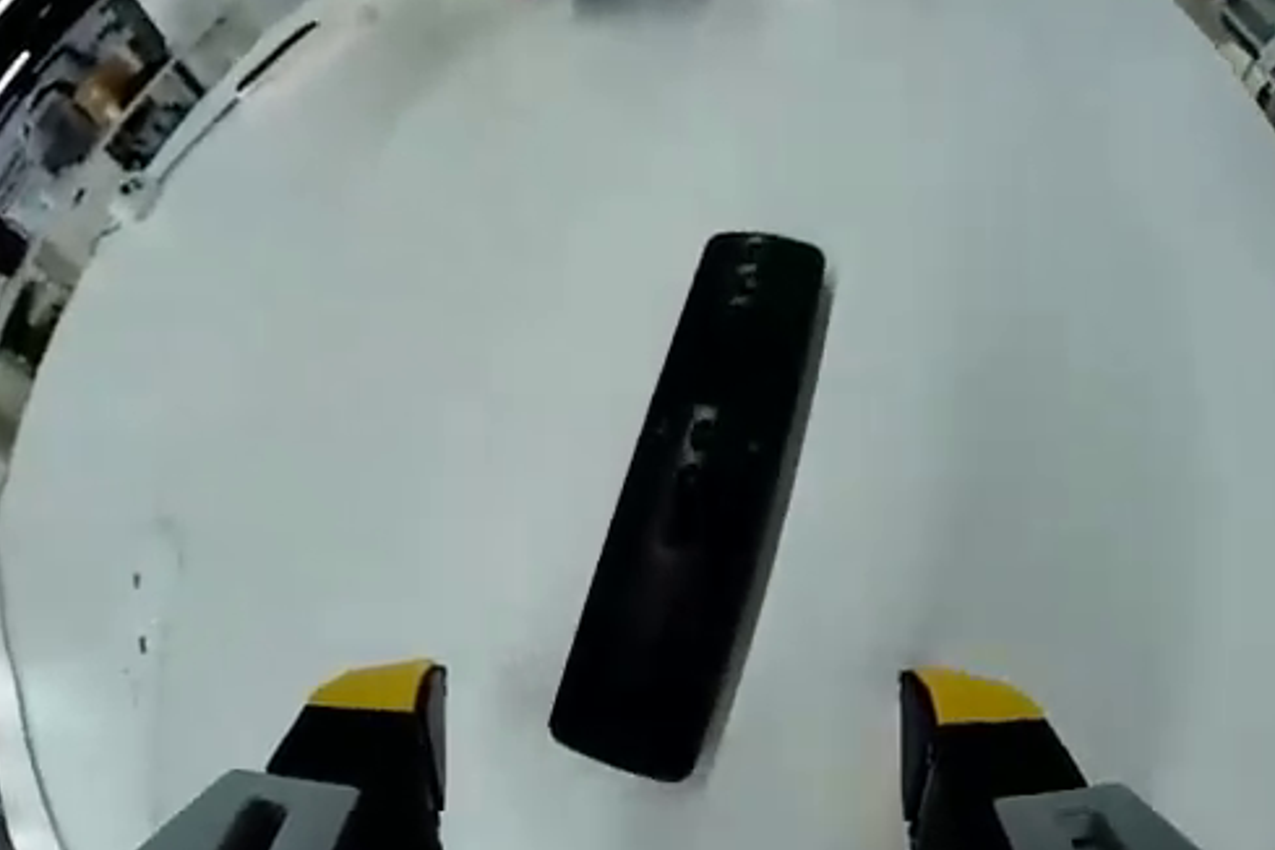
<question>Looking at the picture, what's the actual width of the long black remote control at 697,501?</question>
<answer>Around 1.6 inches, I'd say.</answer>
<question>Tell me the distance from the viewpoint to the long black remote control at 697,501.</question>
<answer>It's roughly 5.3 inches from the lens.</answer>
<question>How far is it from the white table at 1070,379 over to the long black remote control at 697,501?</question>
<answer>Roughly 4.7 inches in a straight line.</answer>
